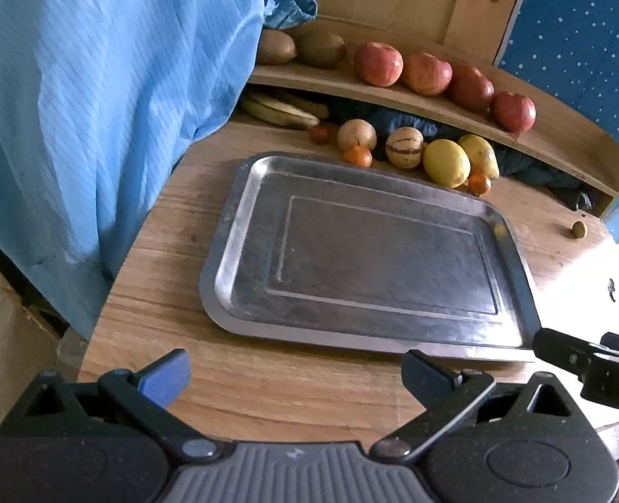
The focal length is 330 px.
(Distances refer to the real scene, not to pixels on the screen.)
point <155, 47> to point <139, 434> dist: 11.8 inches
point <155, 47> distance from viewpoint: 9.1 inches
foreground pick, point <138, 183> vs point <93, 478>: point <93, 478>
measured distance point <511, 157> to point <568, 288>: 8.3 inches
